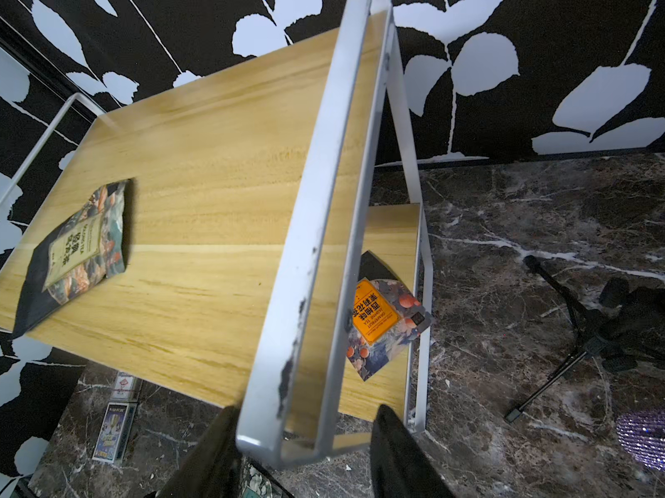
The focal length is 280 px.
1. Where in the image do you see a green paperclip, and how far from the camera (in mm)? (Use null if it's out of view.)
null
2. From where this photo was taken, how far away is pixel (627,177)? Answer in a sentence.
The depth of pixel (627,177) is 411 mm.
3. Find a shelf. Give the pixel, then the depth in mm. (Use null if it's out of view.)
(210,172), 151 mm
